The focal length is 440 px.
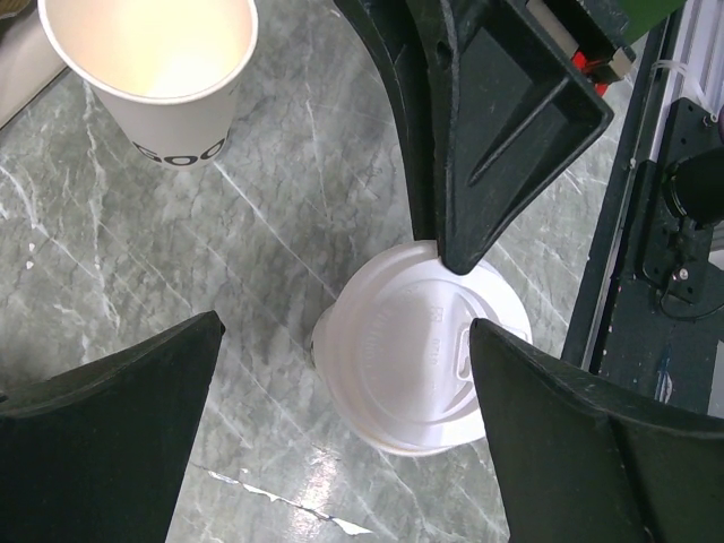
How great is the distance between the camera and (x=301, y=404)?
288mm

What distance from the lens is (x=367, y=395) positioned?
0.167m

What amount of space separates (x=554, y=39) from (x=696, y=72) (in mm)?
432

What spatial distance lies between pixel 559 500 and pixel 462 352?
9.3 cm

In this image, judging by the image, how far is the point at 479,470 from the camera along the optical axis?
0.316 meters

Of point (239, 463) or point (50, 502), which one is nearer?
point (50, 502)

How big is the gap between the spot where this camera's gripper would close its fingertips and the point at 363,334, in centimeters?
2.0

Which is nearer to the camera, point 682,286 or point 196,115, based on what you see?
point 196,115

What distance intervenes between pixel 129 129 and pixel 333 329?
0.526 ft

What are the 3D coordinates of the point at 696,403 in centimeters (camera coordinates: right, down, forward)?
(28.8, 11.1, 37.6)

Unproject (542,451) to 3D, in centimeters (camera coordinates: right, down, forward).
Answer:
(3.7, 3.7, 9.0)

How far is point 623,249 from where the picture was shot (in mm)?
388

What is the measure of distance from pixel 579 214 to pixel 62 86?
1.310 ft

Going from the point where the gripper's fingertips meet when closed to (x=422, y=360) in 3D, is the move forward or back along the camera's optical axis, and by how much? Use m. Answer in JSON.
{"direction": "forward", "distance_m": 0.023}

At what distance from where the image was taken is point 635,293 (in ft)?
1.251

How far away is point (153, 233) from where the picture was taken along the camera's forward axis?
0.281 metres

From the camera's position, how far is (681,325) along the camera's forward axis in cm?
38.7

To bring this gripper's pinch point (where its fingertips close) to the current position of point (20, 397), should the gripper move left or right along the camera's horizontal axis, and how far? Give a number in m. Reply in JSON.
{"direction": "left", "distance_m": 0.055}

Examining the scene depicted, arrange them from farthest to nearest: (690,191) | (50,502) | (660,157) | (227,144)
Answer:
(660,157), (690,191), (227,144), (50,502)

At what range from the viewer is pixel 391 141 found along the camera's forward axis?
0.341 meters

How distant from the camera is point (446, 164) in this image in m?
0.155

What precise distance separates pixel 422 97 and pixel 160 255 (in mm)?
192

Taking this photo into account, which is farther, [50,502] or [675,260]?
[675,260]

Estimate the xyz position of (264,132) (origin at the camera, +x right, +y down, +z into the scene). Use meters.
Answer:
(-0.068, -0.100, 0.313)

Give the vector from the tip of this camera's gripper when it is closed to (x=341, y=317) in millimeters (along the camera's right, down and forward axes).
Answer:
(-1, -1, 19)

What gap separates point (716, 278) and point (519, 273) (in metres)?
0.212

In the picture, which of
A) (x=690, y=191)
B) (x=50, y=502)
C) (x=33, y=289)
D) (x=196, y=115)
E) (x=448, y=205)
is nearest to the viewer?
(x=50, y=502)
